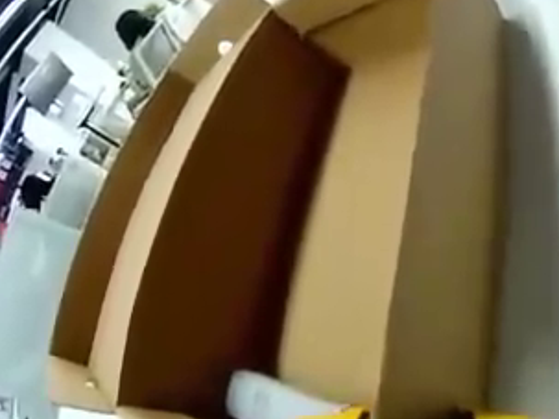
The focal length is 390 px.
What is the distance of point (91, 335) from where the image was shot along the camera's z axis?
12.15 inches

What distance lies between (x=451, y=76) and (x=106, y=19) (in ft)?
16.221

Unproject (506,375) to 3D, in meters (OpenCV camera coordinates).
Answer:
(0.090, 0.069, 0.129)

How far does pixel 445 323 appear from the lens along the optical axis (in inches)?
4.31

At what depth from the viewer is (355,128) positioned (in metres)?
0.269

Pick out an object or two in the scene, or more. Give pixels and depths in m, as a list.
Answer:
- pale rolled cylinder (273,397): 0.182 m
- long brown corrugated-cardboard shoe box (344,183): 0.250 m

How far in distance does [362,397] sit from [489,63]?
0.184m

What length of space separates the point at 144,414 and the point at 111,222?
21.2 centimetres

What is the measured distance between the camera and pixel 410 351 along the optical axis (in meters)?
0.096

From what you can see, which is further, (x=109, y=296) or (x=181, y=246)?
(x=109, y=296)

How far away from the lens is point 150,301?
209 mm

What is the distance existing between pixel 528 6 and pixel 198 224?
26.9 centimetres

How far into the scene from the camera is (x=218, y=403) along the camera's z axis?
21.4 centimetres

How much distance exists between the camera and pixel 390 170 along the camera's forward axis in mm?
221

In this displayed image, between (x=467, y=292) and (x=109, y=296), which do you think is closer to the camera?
(x=467, y=292)

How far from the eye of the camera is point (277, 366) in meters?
0.226

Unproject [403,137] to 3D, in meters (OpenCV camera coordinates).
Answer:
(0.074, -0.045, 0.226)

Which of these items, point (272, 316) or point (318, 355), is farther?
point (272, 316)
